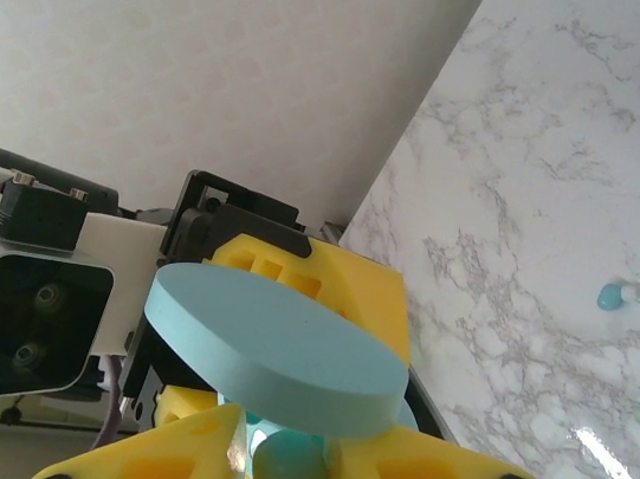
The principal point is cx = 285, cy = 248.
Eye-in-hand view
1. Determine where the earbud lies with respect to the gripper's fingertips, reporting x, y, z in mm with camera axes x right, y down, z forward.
(0, 4, -12)
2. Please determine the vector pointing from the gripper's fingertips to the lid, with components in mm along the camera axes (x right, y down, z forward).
(-2, -20, -17)
